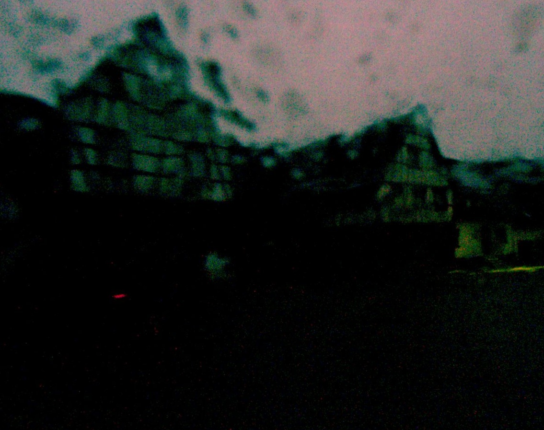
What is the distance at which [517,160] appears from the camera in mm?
45823

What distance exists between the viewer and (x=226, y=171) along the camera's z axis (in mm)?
20315

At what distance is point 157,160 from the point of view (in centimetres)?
1845

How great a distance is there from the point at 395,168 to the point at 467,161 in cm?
1873

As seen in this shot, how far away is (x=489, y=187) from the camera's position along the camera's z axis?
33.5 m

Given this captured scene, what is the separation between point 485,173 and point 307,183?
1900 centimetres

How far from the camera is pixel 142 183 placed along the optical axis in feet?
58.9

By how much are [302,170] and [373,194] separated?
27.4ft

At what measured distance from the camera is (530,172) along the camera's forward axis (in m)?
44.7

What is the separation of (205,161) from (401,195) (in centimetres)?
1015

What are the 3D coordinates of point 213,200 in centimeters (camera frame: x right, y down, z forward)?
(-241, -57, 1975)

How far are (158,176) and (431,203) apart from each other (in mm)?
14578

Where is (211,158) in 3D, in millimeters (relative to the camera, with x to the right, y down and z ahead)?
(-2489, -2388, 19939)

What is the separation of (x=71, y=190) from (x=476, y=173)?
103 feet

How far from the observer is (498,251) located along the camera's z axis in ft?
108

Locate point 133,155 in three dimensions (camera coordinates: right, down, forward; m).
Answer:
(-5.08, -2.18, 17.94)

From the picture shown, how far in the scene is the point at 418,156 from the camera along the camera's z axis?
931 inches

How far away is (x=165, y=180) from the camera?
728 inches
